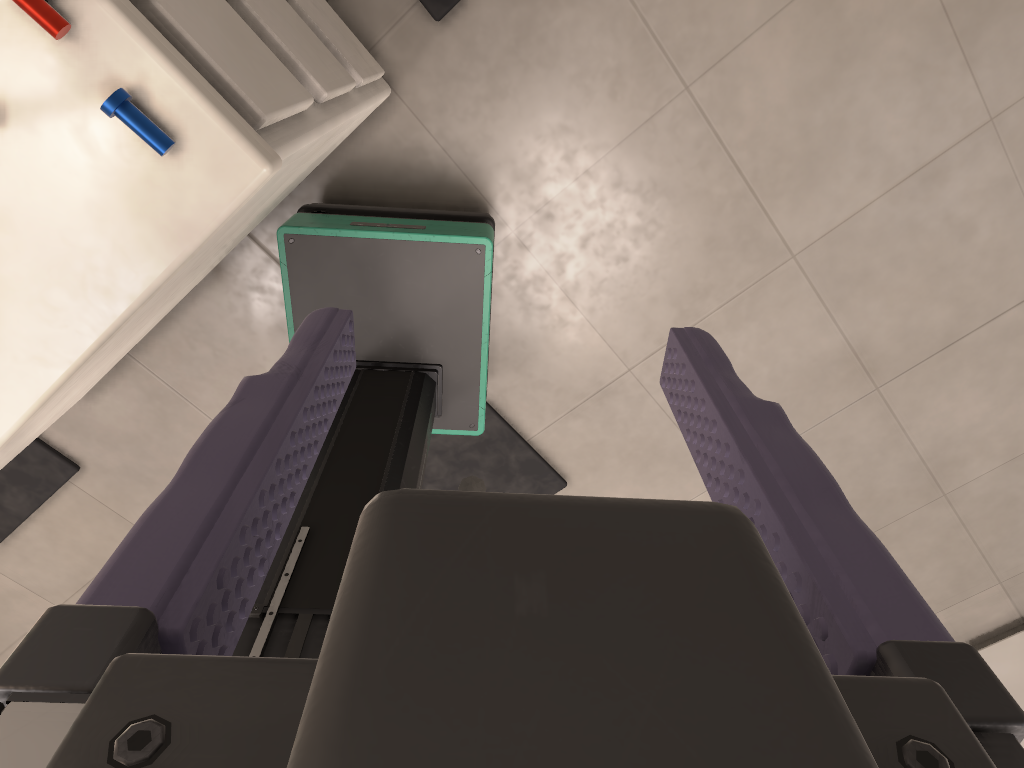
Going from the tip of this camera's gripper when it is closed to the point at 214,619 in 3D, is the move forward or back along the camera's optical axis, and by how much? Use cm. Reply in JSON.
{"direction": "back", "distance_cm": 8.5}

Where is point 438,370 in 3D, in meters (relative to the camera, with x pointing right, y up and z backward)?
(-0.148, 0.027, -1.294)

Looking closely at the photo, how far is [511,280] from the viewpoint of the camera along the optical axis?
146.7cm

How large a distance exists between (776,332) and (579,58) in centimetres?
77.6

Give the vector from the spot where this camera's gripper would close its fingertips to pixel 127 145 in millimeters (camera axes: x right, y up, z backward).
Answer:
(-314, 185, -355)

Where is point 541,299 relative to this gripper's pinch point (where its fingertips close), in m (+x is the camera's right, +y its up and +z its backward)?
(0.069, 0.187, -1.322)

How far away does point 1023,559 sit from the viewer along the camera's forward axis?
1919mm

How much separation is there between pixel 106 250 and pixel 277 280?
3.010ft

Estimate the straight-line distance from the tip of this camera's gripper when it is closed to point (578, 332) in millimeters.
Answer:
1379

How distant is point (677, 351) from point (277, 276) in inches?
56.52

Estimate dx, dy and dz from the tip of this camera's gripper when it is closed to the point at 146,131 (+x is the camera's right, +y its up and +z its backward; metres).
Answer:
(-0.286, 0.188, -0.334)

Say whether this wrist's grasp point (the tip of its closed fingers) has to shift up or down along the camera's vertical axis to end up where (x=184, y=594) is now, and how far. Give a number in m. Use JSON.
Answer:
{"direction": "down", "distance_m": 0.036}

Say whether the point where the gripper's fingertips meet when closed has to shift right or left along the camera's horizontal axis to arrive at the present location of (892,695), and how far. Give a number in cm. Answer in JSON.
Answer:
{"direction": "right", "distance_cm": 3.7}

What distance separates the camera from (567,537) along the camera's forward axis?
0.05 meters

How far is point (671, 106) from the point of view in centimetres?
129.3

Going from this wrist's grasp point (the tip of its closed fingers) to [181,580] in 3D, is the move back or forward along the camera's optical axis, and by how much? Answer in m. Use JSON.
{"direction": "back", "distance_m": 0.086}

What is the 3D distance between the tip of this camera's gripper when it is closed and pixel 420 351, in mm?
1129

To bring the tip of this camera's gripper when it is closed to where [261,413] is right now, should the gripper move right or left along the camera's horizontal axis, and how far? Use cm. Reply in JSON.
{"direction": "left", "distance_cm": 4.5}

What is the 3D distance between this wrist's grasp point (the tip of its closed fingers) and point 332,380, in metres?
0.05

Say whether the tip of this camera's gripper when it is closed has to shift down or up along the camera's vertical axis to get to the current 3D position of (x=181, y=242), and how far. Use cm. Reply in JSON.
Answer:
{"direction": "up", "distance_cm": 11.5}
